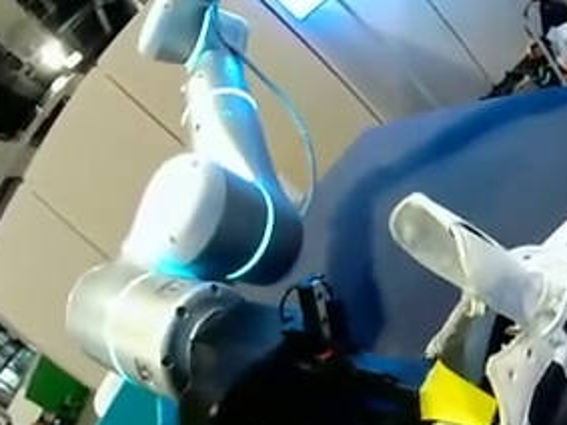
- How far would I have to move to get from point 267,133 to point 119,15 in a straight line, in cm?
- Approximately 377.9 cm.
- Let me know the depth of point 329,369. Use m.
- Approximately 0.219 m.
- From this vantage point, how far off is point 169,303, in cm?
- Approximately 28.6 cm.
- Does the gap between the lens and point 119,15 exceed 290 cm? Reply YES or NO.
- YES.
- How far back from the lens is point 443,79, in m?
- Approximately 2.350 m.
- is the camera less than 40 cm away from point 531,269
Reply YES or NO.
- YES.
